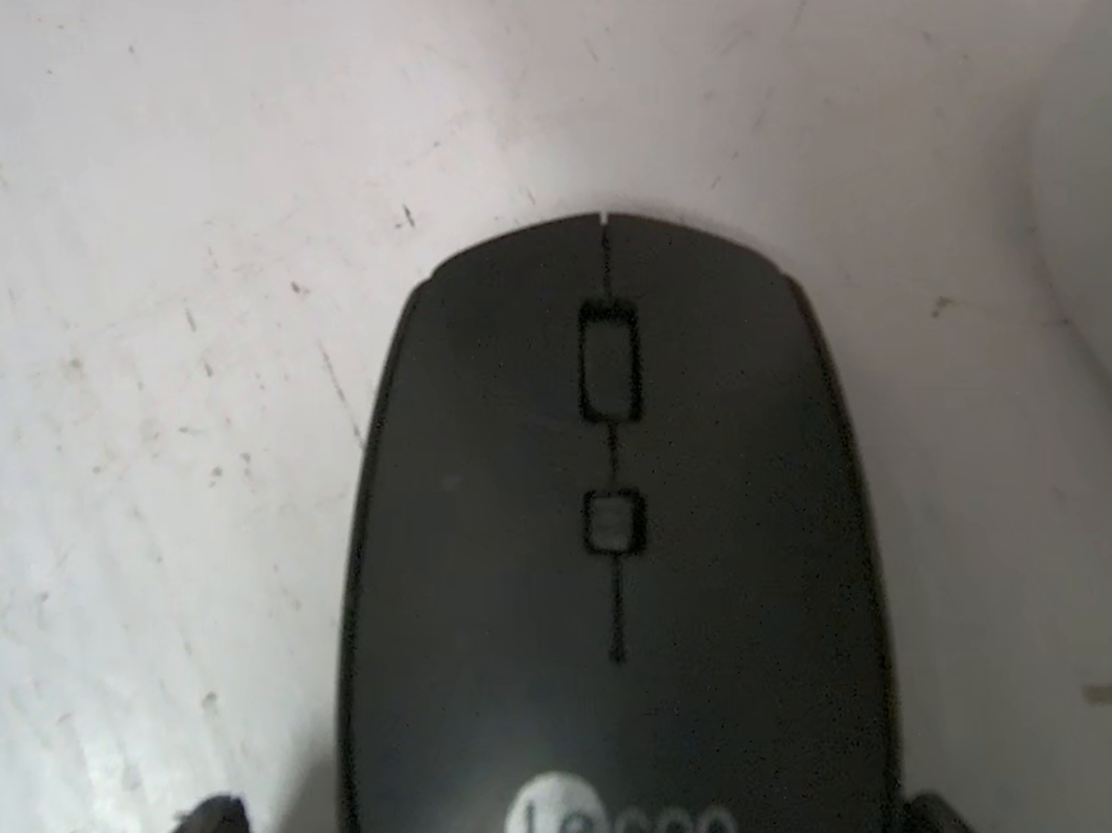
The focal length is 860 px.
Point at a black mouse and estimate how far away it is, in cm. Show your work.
Position in the image: (616, 655)
Opposite edges: (341, 670), (891, 670)
Apparent size = 891 − 341 = 550 px
Real size ≈ 5.6 cm
Distance from the camera = focal length × real size ÷ apparent size = 860 × 5.6 ÷ 550 = 8.8 cm
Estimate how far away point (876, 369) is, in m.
0.121
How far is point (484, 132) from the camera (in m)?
0.134
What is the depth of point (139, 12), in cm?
14.1
